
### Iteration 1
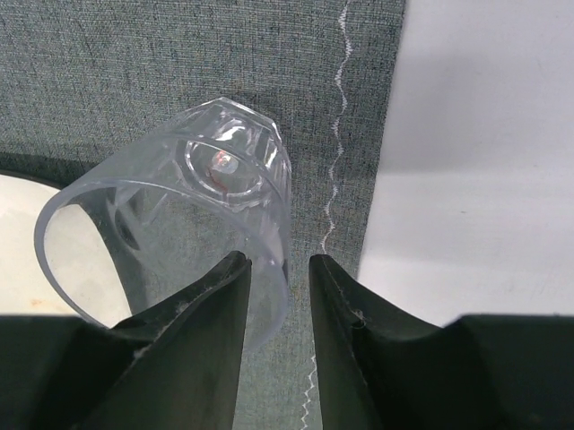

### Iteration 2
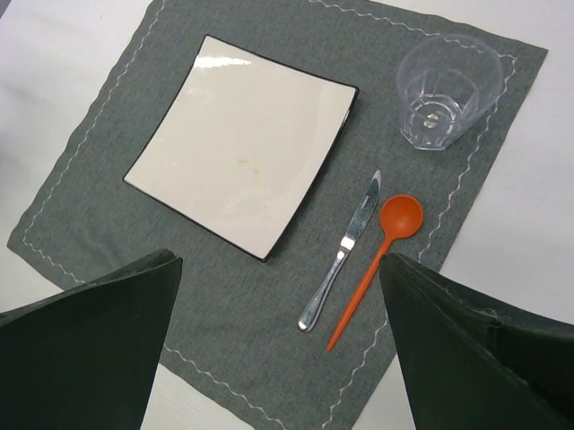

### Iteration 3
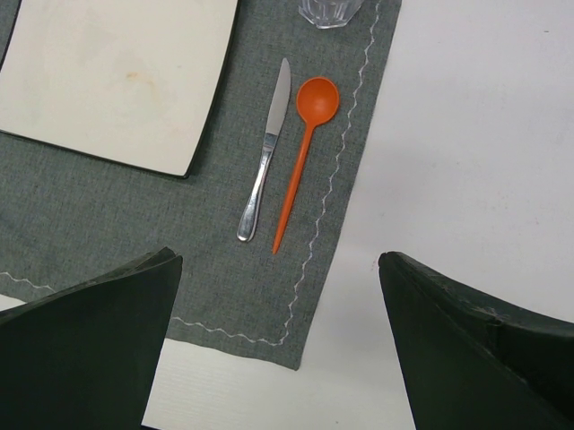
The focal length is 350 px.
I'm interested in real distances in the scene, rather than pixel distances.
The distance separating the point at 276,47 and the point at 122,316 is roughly 32.6 cm.
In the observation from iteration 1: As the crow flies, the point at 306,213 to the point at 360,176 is 3.8 cm.
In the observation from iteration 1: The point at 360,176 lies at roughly 18.0 cm from the camera.
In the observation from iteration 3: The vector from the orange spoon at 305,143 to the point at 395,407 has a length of 27.5 cm.
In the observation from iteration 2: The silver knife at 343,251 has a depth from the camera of 36.8 cm.
